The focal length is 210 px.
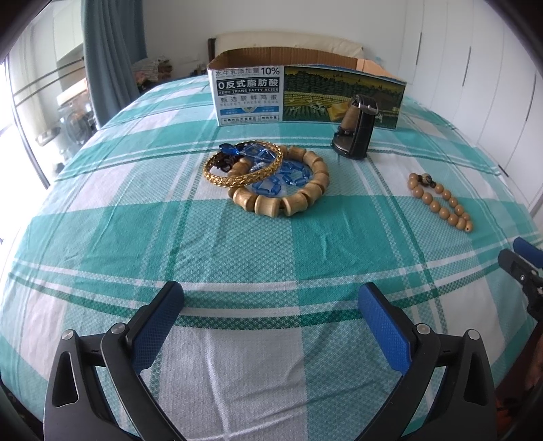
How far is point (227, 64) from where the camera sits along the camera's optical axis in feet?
1.048

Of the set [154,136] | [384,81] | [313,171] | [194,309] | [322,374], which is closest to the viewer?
[322,374]

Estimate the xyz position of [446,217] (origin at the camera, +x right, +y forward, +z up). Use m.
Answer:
(0.164, 0.143, 0.007)

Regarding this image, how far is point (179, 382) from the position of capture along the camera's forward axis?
0.253 feet

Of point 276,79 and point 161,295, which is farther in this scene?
point 276,79

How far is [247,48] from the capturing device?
30.1 cm

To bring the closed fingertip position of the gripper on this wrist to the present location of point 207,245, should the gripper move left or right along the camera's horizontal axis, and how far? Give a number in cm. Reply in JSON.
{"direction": "left", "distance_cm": 4.0}

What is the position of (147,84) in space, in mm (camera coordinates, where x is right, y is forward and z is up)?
(-1239, 1509, 1422)

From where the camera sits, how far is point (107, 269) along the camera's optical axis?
0.384 ft

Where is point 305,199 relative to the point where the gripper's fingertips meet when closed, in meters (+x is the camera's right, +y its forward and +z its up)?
(0.025, 0.011, 0.052)

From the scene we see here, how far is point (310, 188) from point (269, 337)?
0.103 m

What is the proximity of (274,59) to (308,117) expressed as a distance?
20.6 centimetres

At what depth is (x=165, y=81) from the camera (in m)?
1.713

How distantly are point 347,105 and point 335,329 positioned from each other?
0.881 ft

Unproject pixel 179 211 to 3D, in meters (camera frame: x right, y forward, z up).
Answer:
(-0.070, 0.152, 0.010)

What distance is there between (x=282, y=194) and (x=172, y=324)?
0.120 meters

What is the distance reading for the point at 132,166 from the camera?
200 millimetres

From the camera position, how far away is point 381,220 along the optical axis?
0.147 m

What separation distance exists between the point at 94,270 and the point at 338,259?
0.178 meters

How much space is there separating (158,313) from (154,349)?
0.017 meters

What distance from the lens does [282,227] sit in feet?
0.470

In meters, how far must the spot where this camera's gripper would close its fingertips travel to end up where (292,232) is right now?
0.035

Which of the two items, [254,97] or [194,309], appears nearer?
[194,309]

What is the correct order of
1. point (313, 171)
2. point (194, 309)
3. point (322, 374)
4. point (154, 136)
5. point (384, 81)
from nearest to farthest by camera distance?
1. point (322, 374)
2. point (194, 309)
3. point (313, 171)
4. point (384, 81)
5. point (154, 136)

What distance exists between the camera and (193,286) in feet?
0.375

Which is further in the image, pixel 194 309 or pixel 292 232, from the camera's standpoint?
pixel 292 232

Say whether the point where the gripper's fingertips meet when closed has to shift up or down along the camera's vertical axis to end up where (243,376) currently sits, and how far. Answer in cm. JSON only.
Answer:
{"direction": "down", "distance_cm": 3.9}
